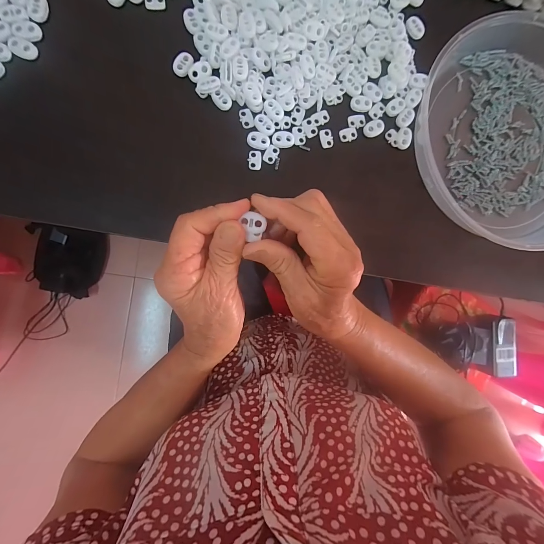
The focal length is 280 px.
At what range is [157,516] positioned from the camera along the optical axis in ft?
0.594

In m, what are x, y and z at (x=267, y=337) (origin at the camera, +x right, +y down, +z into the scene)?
(-0.006, 0.083, 0.358)

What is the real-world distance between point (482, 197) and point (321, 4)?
0.860 feet

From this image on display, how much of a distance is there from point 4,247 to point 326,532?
1.149 meters

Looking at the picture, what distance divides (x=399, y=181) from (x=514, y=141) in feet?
0.477

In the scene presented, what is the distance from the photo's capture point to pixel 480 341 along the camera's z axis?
1.950 feet

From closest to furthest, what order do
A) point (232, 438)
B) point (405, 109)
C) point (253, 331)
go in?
1. point (232, 438)
2. point (405, 109)
3. point (253, 331)

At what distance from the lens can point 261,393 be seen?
266mm

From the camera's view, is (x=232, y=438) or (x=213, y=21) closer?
(x=232, y=438)

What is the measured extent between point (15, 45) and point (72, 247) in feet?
2.453

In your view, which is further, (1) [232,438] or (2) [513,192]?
(2) [513,192]

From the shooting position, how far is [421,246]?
0.307 m

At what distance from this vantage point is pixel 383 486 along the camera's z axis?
187mm

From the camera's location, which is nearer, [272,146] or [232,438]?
[232,438]

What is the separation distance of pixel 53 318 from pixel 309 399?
1.027m

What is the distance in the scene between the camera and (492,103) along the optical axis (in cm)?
31.4

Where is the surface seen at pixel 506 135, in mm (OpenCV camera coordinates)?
(263, -153, 317)

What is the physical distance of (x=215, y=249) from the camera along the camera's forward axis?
20.0 cm

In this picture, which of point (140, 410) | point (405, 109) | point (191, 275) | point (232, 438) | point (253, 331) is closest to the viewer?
point (191, 275)

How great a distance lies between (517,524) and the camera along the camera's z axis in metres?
0.171

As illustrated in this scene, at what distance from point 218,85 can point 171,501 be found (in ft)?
1.119

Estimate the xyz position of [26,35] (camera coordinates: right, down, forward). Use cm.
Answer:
(-21.8, -21.0, 25.1)

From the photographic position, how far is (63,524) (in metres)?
0.200
